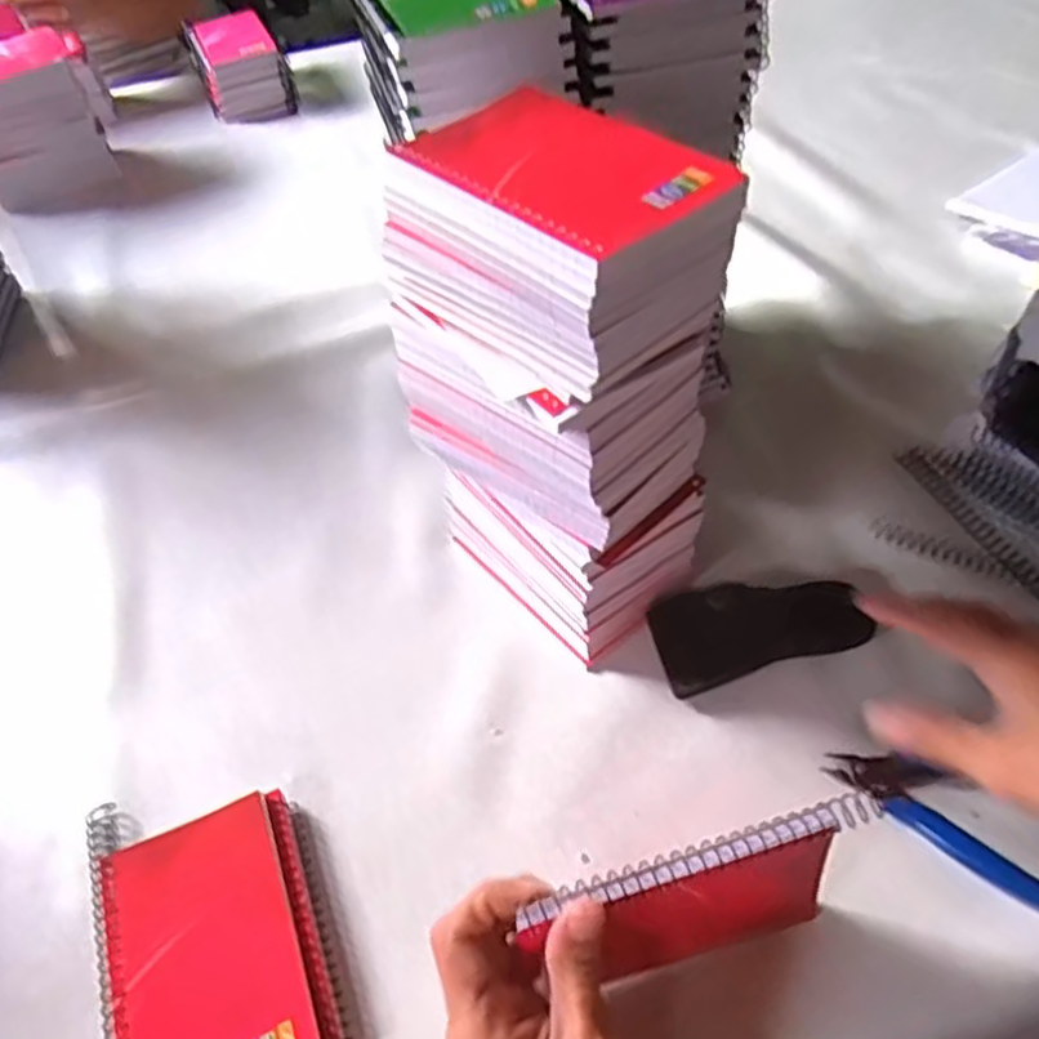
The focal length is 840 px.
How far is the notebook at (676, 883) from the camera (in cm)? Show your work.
Opposite edges: (513, 935), (880, 811)
Physical span ≈ 15.7 cm
Span in pixels = √((880 − 513)² + (935 − 811)²) = 387 px
Distance = focal length × physical span ÷ span in pixels = 840 × 15.7 ÷ 387 = 34.1 cm
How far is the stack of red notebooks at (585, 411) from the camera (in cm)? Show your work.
Opposite edges: (655, 134), (585, 666)
Physical span ≈ 27.3 cm
Span in pixels = √((655 − 585)² + (666 − 134)²) = 537 px
Distance = focal length × physical span ÷ span in pixels = 840 × 27.3 ÷ 537 = 42.7 cm
